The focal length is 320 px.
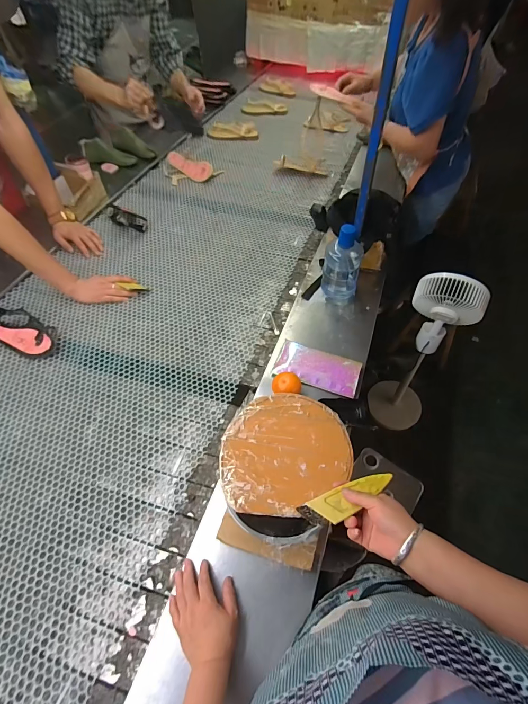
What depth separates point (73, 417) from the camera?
2.627 ft

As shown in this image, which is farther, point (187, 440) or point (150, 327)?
point (150, 327)

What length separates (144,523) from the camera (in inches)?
25.10

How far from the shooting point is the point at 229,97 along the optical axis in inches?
75.38

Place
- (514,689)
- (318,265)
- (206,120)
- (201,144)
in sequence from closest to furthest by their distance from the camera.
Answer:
(514,689) < (318,265) < (201,144) < (206,120)

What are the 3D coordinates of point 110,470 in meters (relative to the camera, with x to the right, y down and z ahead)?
(-0.319, 0.260, 0.711)

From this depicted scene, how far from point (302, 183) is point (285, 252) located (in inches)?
18.50

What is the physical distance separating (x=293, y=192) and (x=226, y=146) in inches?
18.73

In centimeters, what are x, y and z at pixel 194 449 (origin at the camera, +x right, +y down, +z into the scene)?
(-14.7, 22.5, 72.3)

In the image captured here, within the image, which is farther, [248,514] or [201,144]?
[201,144]

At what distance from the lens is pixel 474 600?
31.5 cm

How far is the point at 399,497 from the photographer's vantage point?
0.967 m

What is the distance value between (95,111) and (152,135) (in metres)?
0.232

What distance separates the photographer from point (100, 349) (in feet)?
3.032

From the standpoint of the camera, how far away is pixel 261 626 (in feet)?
1.649

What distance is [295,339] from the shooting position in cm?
89.5

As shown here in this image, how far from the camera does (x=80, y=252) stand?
1168 mm

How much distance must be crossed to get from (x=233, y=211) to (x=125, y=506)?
107.7 centimetres

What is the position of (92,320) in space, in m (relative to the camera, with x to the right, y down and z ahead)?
(-0.474, -0.077, 0.995)

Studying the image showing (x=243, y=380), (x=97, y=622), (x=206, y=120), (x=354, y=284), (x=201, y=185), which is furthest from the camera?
(x=206, y=120)

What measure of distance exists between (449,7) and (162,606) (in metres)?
1.615

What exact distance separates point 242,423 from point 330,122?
1644mm

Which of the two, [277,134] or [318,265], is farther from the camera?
[277,134]
